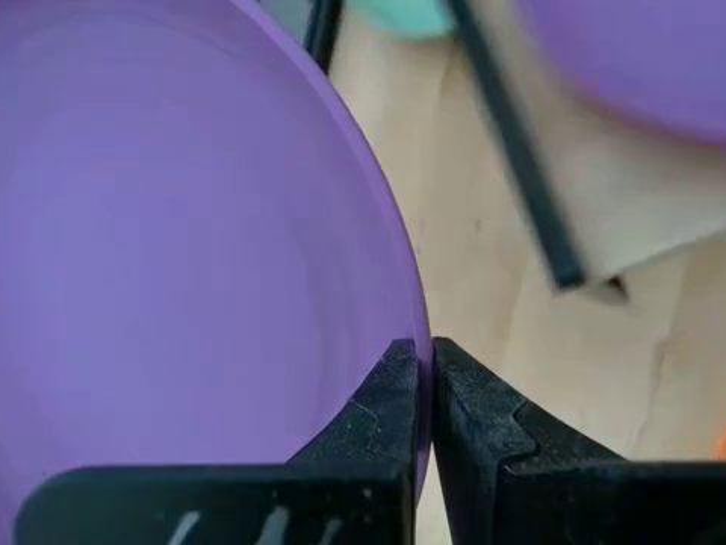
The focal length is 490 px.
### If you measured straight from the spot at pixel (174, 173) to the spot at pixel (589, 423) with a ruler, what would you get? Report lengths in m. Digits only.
0.285

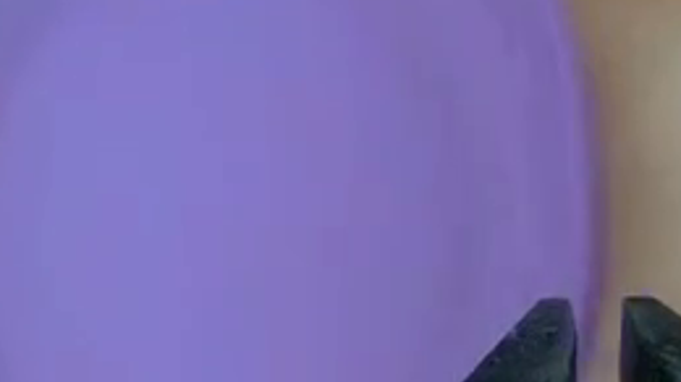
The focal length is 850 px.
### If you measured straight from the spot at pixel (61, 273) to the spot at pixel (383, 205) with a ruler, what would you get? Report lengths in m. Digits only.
0.087

